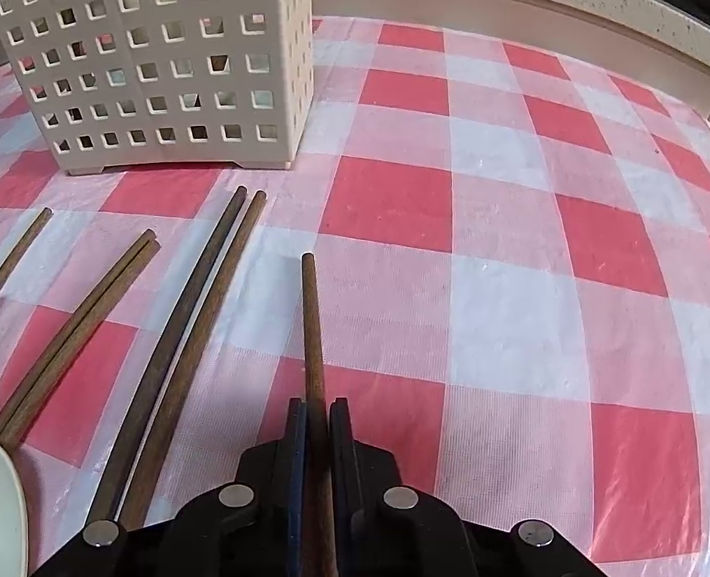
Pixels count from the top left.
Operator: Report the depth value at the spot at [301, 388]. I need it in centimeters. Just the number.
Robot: 14
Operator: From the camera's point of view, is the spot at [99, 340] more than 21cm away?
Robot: no
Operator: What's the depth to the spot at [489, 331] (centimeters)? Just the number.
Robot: 15
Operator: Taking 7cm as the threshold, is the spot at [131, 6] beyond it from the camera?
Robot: yes
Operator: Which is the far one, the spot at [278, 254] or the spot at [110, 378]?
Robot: spot at [278, 254]
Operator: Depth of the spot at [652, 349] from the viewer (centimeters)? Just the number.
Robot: 15
